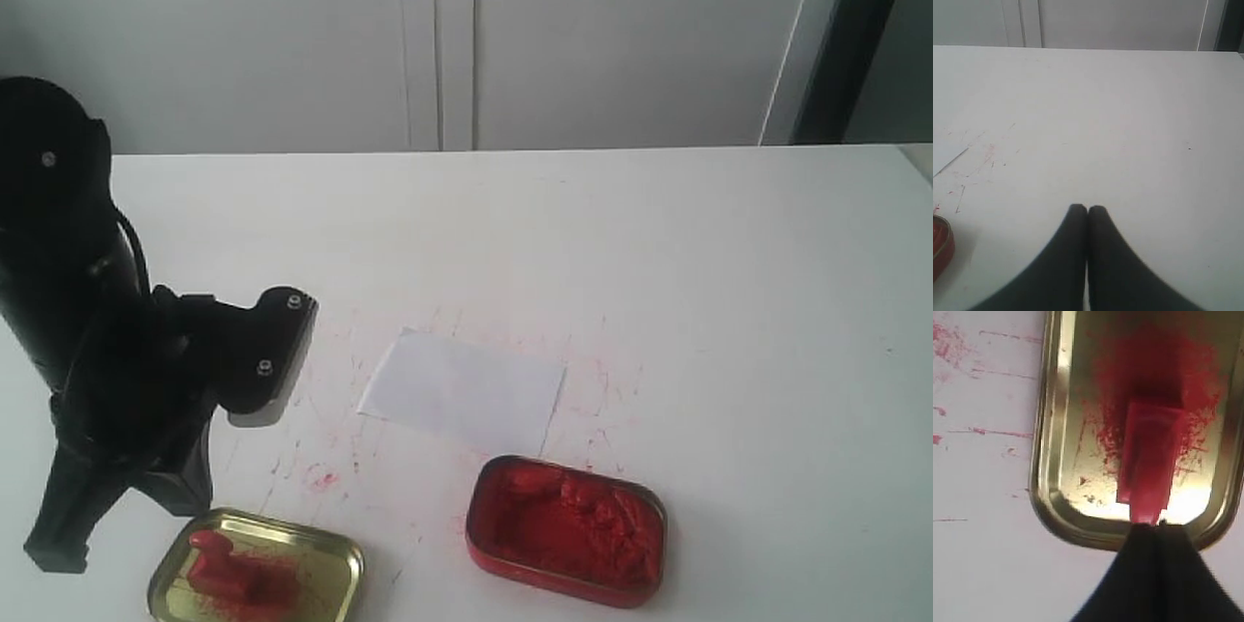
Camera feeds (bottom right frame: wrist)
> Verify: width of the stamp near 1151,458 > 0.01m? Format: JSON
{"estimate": true}
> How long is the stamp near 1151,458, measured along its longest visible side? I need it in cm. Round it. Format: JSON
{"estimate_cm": 5}
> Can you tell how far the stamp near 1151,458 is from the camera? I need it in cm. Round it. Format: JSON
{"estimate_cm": 19}
